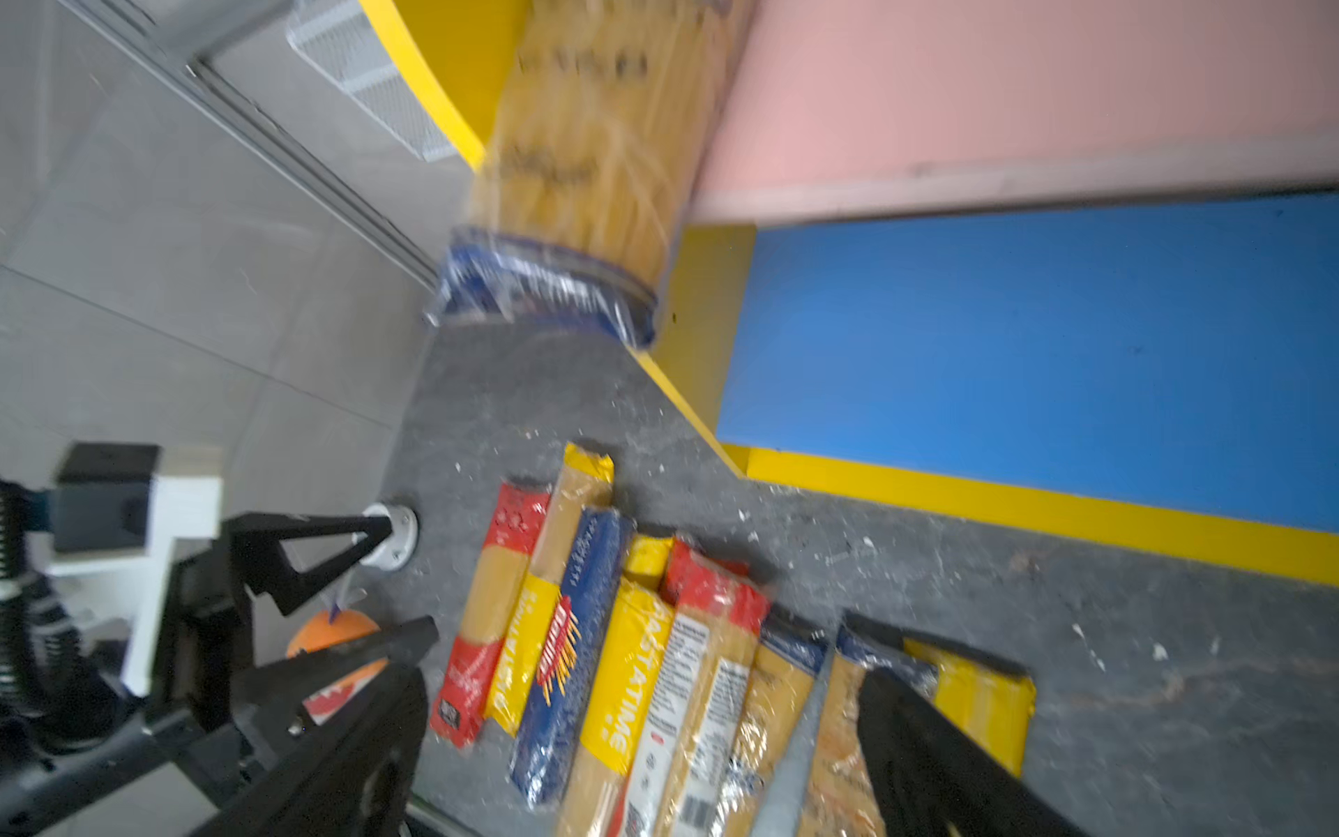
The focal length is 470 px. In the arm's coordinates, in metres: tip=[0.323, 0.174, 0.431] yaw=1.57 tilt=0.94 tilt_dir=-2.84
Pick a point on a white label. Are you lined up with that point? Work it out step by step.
White label: at (685, 646)
Spot straight below the gripper: (802, 648)
Offset right in the image ≈ -0.100 m
Offset up in the image ≈ 0.002 m
Image right, in the arm's axes = (cos(yaw), sin(yaw)) = (cos(1.57), sin(1.57)) = (0.001, 1.000)
Image up, in the arm's axes = (-sin(yaw), cos(yaw)) = (-1.000, 0.001)
Move = offset right × image right + offset up × image up = -0.100 × (0.001, 1.000) + 0.002 × (-1.000, 0.001) = (-0.002, -0.100) m
Goal = tip + move = (0.323, 0.174) + (-0.002, -0.100) = (0.321, 0.074) m
Length of the move = √((-0.002)² + (-0.100)²) = 0.100 m
Lined up (within 0.02 m)? 0.100 ≥ 0.02, so no
